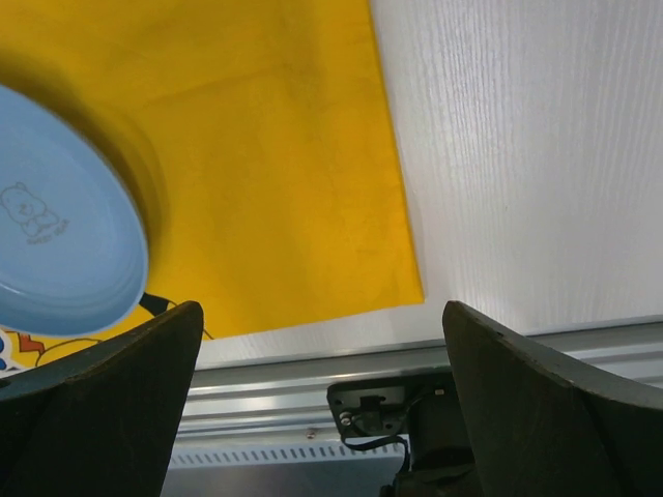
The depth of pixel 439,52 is 22 centimeters.
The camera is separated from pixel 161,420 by 11 centimeters.
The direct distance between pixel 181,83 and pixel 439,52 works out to 15 centimeters.
